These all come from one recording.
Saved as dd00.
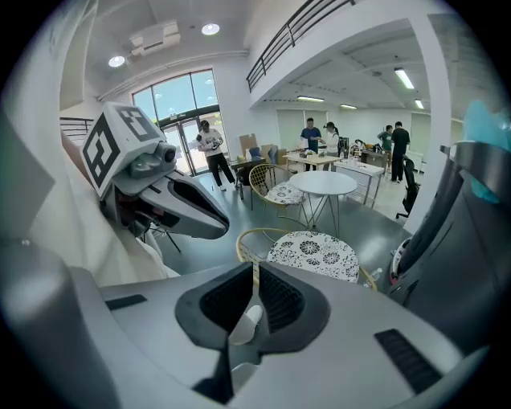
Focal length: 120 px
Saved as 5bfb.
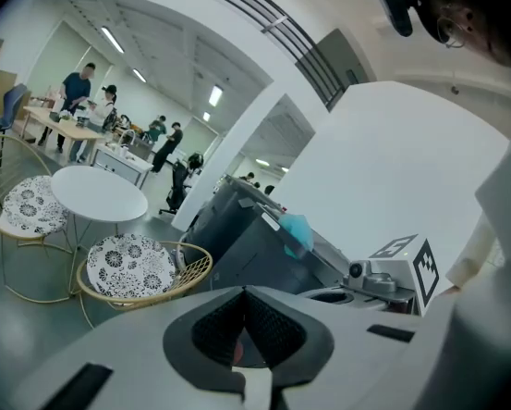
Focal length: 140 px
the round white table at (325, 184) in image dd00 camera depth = 29.1 in.
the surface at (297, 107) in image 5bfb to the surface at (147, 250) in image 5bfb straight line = 87.6 in.
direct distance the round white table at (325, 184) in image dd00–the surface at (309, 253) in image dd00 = 18.5 in.
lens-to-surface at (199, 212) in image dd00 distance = 5.0 in.
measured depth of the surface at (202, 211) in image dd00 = 5.1 in.
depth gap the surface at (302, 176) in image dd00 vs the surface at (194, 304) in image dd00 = 34.5 in.
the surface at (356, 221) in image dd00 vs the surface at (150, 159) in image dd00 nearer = The surface at (150, 159) in image dd00.
